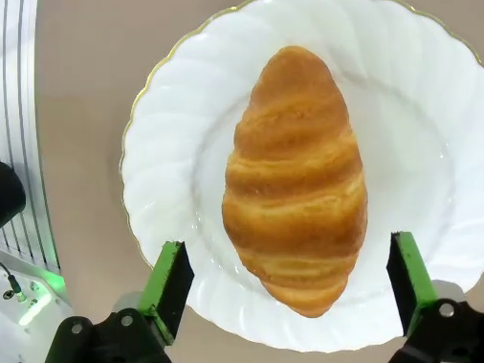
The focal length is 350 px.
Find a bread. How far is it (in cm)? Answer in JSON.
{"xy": [295, 178], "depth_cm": 13.6}
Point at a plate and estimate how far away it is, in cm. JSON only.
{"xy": [432, 137], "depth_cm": 15.7}
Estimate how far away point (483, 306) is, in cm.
21.1
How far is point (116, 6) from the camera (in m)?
0.15
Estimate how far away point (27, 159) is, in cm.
36.6
